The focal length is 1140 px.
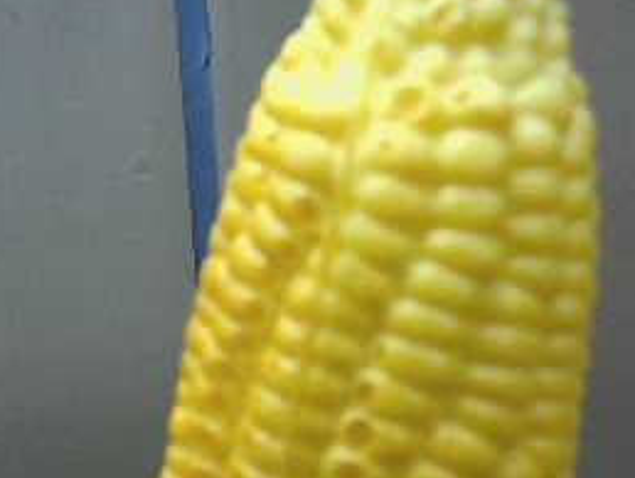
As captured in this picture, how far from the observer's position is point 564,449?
112mm

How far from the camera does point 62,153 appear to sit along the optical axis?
365 millimetres

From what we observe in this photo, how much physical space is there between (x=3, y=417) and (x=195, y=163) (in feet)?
0.353

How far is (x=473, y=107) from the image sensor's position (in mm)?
105

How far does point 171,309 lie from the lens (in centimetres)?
36.6

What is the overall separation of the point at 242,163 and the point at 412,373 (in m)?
0.028

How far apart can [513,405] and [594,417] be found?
26.2 cm

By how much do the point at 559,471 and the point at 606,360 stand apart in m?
0.254

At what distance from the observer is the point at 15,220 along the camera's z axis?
368 millimetres

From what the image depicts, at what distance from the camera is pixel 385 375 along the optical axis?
0.107m

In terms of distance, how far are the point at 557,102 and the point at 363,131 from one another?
0.018 metres

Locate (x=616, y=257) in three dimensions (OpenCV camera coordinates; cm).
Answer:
(9.0, 0.6, 35.3)

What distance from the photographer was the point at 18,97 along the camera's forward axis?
36.5 cm

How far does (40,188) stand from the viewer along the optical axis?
0.366 meters

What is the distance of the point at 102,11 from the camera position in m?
0.360

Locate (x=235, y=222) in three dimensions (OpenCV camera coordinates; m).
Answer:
(-0.008, -0.002, 0.116)

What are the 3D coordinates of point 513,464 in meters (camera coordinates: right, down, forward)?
(0.018, 0.021, 0.109)

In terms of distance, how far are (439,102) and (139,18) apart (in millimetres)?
268
